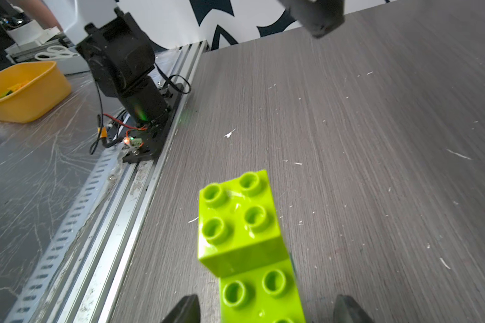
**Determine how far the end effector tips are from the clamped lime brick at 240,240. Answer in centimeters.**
3.2 centimeters.

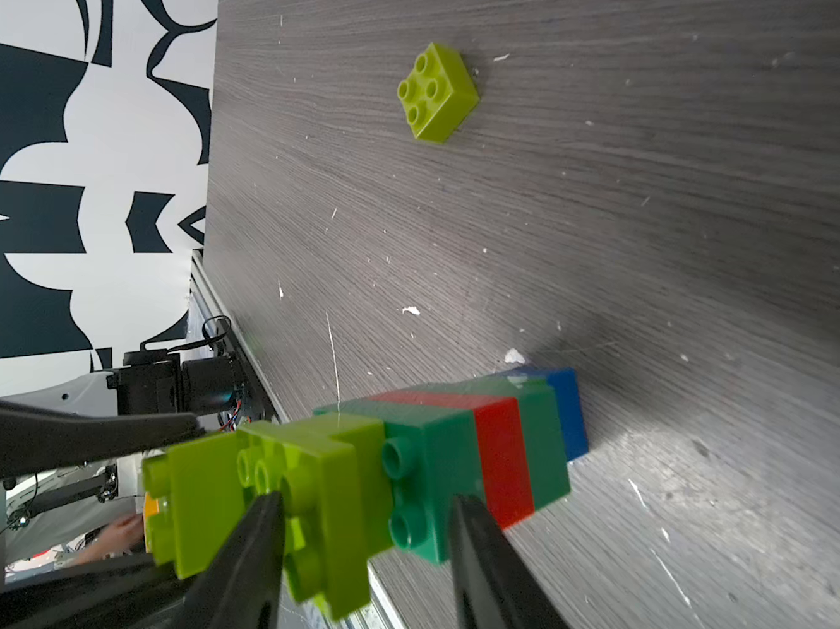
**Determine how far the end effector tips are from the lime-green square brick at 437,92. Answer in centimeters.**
17.6 centimeters.

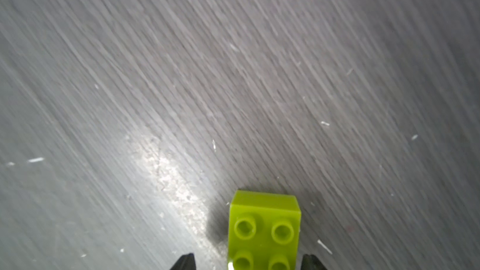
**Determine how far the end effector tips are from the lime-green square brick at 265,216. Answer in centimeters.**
2.5 centimeters.

